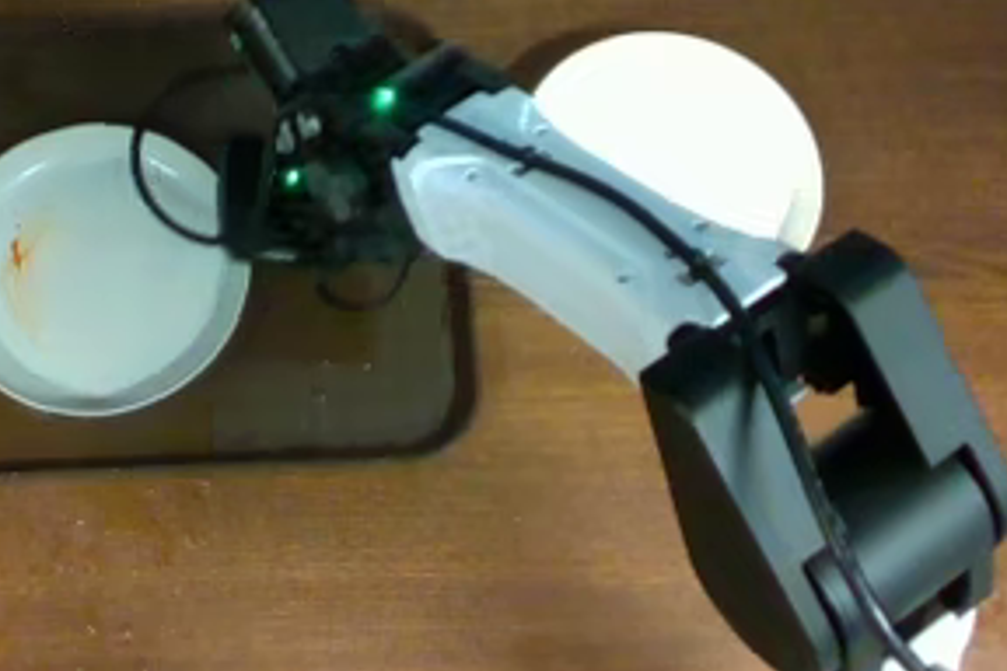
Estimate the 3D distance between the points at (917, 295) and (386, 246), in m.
0.378
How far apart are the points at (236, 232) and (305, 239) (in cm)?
3.8
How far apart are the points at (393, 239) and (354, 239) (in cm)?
2.2
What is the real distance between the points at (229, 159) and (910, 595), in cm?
42.4
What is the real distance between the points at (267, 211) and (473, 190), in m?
0.231
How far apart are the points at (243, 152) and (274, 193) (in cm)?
2.9
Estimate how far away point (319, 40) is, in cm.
73.1
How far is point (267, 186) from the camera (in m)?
0.841
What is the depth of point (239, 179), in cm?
83.7
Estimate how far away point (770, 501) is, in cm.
49.7
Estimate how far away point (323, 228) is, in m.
0.812
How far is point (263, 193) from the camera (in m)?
0.840
